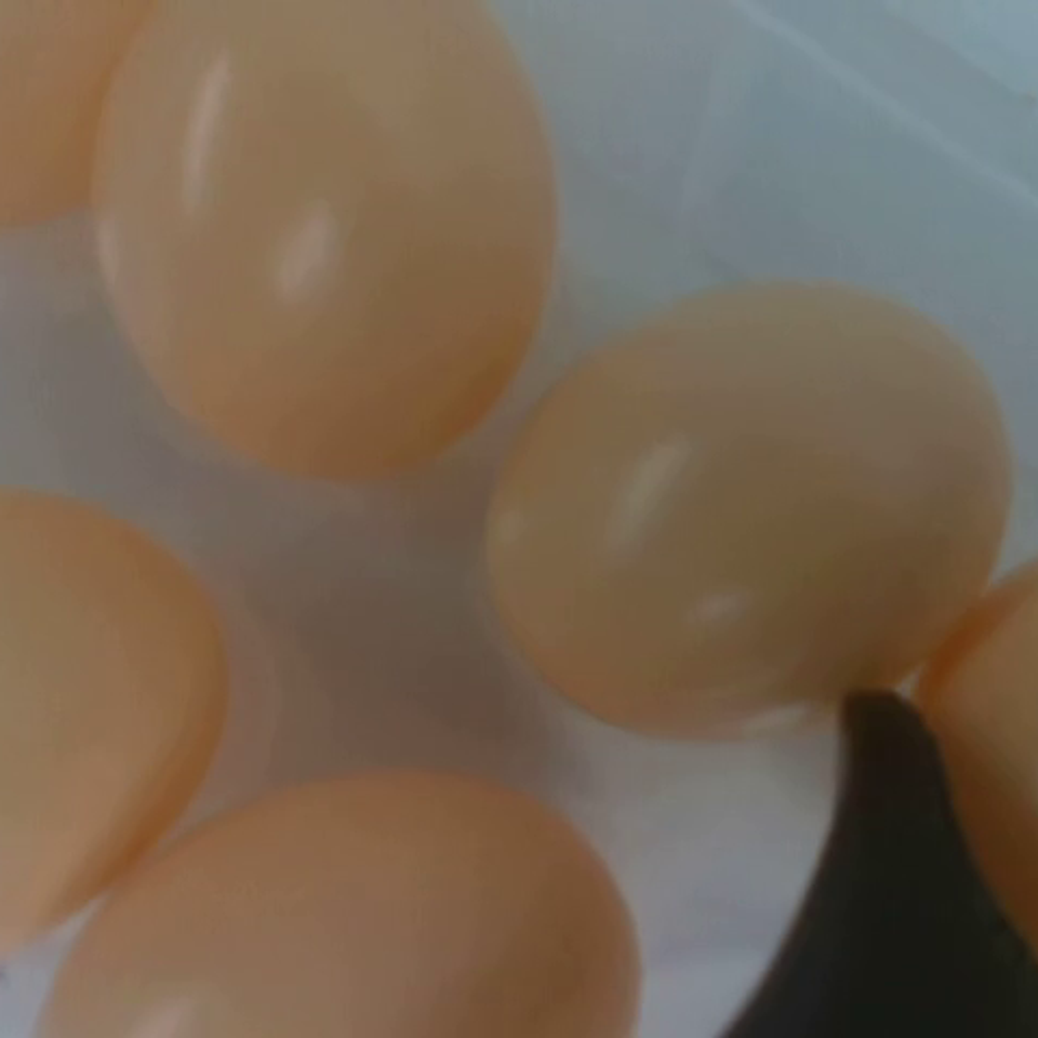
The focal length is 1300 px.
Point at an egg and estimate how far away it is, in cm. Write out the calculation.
Location: (323, 171)
Edges: (98, 240), (552, 240)
Apparent size = 552 - 98 = 454 px
Actual size: about 4.3 cm
Distance = focal length * actual size / apparent size = 1300 * 4.3 / 454 = 12.3 cm
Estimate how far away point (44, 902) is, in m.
0.12
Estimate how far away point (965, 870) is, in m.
0.08
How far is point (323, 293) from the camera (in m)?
0.12
